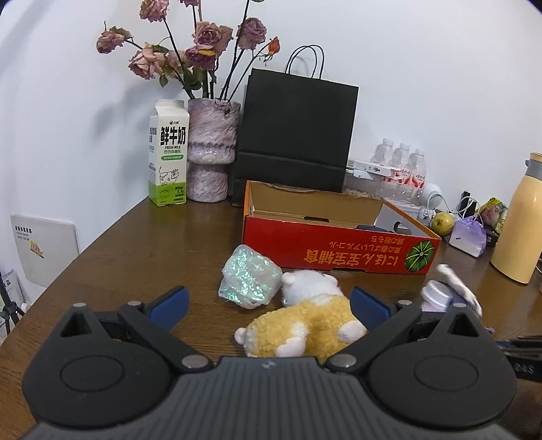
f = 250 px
> Tell me the x, y and z of the iridescent packet as seen from the camera, in mm, with x right, y down, z forward.
(-18, 54, 241)
